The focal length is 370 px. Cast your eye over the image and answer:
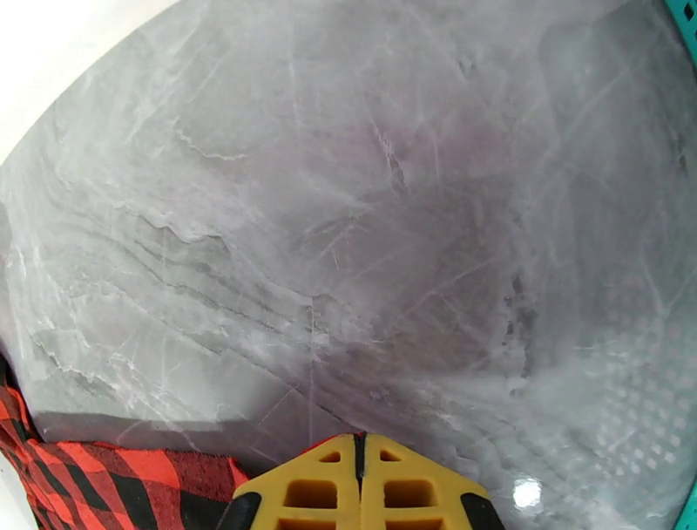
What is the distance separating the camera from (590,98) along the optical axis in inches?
3.53

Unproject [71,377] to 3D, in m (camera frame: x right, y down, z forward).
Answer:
(-0.170, 0.066, 0.157)

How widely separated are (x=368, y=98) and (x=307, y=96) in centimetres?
2.1

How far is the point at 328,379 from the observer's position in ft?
0.383

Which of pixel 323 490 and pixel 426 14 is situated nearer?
pixel 323 490

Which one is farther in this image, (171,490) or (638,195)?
(171,490)

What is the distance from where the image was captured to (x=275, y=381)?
0.122 meters

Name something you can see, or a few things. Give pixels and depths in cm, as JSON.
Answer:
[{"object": "shirt", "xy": [87, 483], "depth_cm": 16.1}]

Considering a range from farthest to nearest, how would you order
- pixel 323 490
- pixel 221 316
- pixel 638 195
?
1. pixel 221 316
2. pixel 638 195
3. pixel 323 490

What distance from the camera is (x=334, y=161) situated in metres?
0.111

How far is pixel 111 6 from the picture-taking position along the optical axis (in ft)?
0.404

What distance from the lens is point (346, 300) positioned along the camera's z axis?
0.372ft

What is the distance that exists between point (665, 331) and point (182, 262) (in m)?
0.177

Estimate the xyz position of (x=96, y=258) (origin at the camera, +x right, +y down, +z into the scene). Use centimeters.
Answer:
(-12.5, -0.4, 14.1)

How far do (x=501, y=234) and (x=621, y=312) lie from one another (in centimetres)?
4.9

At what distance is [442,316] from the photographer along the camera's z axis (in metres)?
0.107

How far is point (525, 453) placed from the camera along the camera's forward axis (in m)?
0.103

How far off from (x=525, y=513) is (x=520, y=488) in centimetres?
1.5
